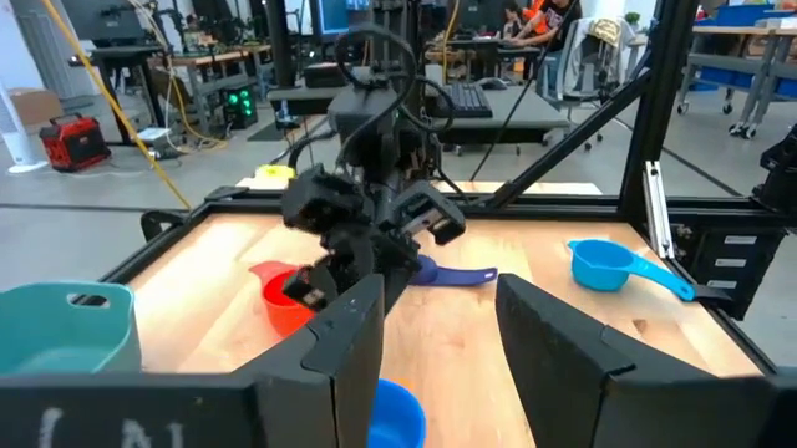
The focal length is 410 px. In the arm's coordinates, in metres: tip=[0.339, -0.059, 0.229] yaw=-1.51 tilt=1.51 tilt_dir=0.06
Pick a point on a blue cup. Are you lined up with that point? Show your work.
Blue cup: pixel (396, 429)
Spot straight below the gripper: below the picture
Error right in the picture: about -0.016 m
Error up in the picture: about 0.129 m
Picture right, in the arm's axes = (cos(yaw), sin(yaw)) = (cos(-1.51), sin(-1.51)) = (0.061, -0.998)
Picture up, in the arm's axes = (-sin(yaw), cos(yaw)) = (0.998, 0.061)
Move = error right * picture right + error up * picture up = -0.016 * (0.061, -0.998) + 0.129 * (0.998, 0.061) = (0.128, 0.024) m
Target = tip + move = (0.339, -0.059) + (0.128, 0.024) = (0.467, -0.035) m
Distance to move = sqrt(0.128^2 + 0.024^2) = 0.130 m
Lined up (within 0.02 m)? 0.130 >= 0.02, so no
